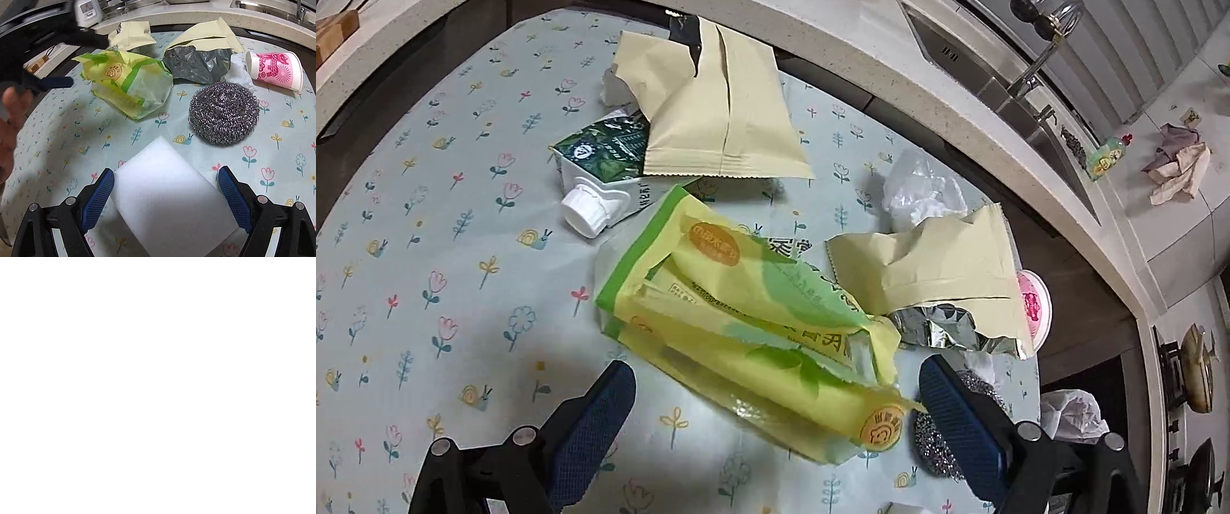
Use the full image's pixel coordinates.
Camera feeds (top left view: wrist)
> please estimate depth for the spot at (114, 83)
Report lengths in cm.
16.8 cm
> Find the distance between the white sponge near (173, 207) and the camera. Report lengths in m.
0.101 m
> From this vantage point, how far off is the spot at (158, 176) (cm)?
12.0 cm
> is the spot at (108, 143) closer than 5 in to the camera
no
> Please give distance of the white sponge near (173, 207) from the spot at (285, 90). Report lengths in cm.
22.8 cm
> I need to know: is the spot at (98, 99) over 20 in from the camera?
no
